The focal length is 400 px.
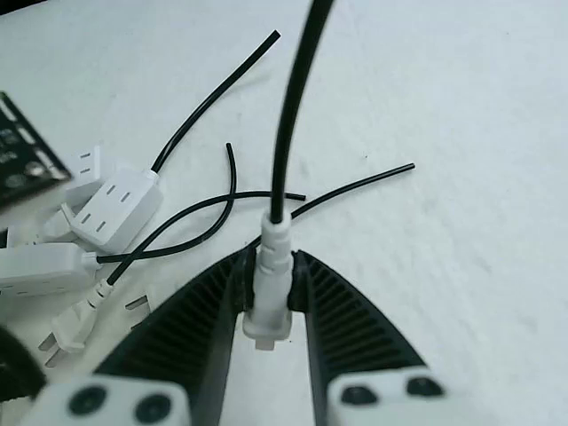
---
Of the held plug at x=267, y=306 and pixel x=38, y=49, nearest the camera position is the held plug at x=267, y=306.
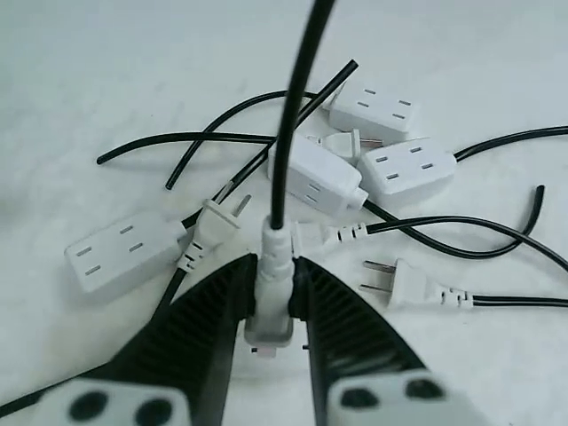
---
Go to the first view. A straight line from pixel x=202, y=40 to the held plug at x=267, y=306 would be 9.7 in long.
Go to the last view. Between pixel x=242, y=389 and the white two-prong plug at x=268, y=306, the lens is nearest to the white two-prong plug at x=268, y=306.
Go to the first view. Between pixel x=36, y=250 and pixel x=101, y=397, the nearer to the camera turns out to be pixel x=101, y=397.
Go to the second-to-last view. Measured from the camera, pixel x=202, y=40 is 12.1 in away.
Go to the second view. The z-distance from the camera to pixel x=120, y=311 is 8.1 in.
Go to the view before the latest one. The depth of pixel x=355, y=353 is 3.5 in.
